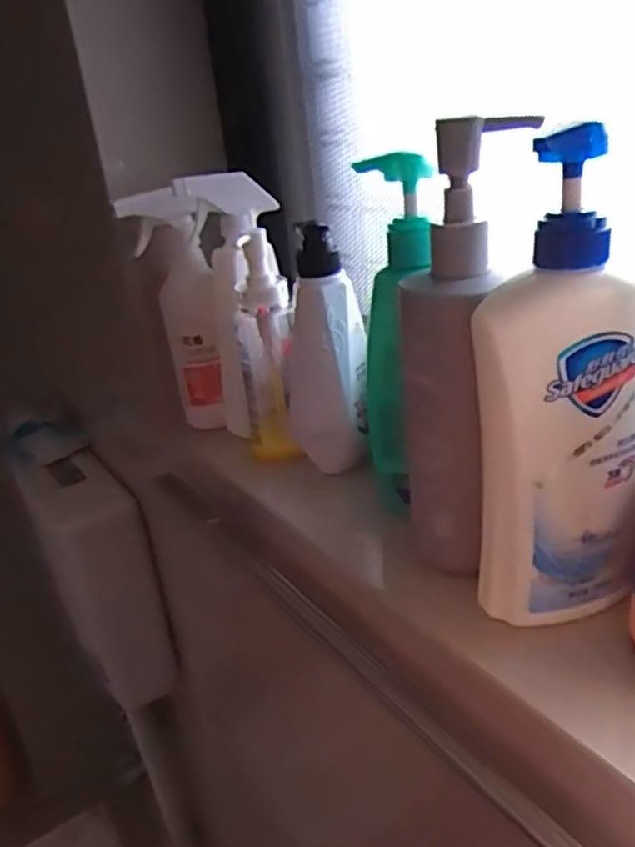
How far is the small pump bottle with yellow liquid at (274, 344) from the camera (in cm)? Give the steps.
Endpoints: (258, 228), (277, 461)
True size: about 20.9 cm
Size in the image = sqrt((277 - 258)^2 + (461 - 228)^2) = 234 px
Focal length: about 670 px
Distance from the camera = focal length * true size / size in the image = 670 * 20.9 / 234 = 59.8 cm
